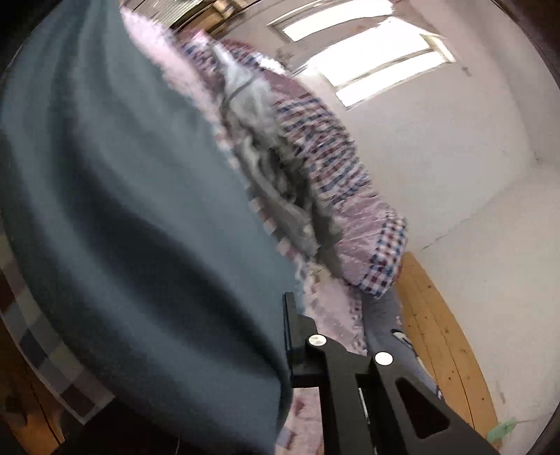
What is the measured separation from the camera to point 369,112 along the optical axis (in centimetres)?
114.2

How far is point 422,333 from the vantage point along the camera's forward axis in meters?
0.80

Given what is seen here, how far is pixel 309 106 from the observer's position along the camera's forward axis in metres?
0.86

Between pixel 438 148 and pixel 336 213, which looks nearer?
pixel 336 213

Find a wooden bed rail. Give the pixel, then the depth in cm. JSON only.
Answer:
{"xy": [441, 332], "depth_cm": 72.3}

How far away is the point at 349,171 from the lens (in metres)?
1.00

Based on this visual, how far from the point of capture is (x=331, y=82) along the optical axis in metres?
1.19

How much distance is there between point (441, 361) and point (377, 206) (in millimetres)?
791

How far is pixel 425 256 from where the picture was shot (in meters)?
1.31

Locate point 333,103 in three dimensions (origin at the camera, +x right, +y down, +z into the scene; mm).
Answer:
(378, -919, 1173)

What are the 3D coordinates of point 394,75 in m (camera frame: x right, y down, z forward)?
(0.871, -1.235, 1.040)

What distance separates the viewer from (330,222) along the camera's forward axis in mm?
562

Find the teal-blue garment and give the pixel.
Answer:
[121, 210]

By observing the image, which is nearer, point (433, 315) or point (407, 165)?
point (433, 315)

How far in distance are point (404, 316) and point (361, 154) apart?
1040 millimetres

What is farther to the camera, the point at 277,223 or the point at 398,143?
the point at 398,143

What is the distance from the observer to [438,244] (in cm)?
129.8

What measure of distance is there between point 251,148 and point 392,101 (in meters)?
1.26

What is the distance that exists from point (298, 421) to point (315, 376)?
19.8 centimetres
